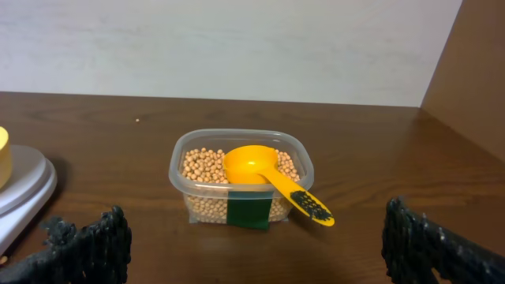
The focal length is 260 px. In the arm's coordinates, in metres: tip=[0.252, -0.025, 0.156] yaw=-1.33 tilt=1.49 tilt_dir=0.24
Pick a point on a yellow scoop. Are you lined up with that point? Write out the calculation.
Yellow scoop: at (251, 160)
Where the gripper would land, going straight down: below the picture
Gap right in the picture ≈ 0.006 m
Gap up in the picture ≈ 0.191 m
Picture right, in the arm's axes = (cos(yaw), sin(yaw)) = (cos(-1.33), sin(-1.33)) = (0.238, -0.971)
Picture up, in the arm's axes = (-sin(yaw), cos(yaw)) = (0.971, 0.238)
Move = gap right × picture right + gap up × picture up = 0.006 × (0.238, -0.971) + 0.191 × (0.971, 0.238) = (0.187, 0.040) m
Goal = tip + move = (0.252, -0.025) + (0.187, 0.040) = (0.439, 0.015) m
Length of the move = √(0.187² + 0.040²) = 0.191 m
Lined up (within 0.02 m)? 0.191 ≥ 0.02, so no
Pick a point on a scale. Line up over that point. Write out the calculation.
Scale: at (27, 170)
Where the gripper would land, going straight down: below the picture
Gap right in the picture ≈ -0.255 m
Gap up in the picture ≈ 0.173 m
Picture right, in the arm's axes = (cos(yaw), sin(yaw)) = (cos(-1.33), sin(-1.33)) = (0.238, -0.971)
Picture up, in the arm's axes = (-sin(yaw), cos(yaw)) = (0.971, 0.238)
Move = gap right × picture right + gap up × picture up = -0.255 × (0.238, -0.971) + 0.173 × (0.971, 0.238) = (0.107, 0.289) m
Goal = tip + move = (0.252, -0.025) + (0.107, 0.289) = (0.359, 0.264) m
Length of the move = √(0.107² + 0.289²) = 0.308 m
Already lined up (within 0.02 m)? 0.308 ≥ 0.02, so no
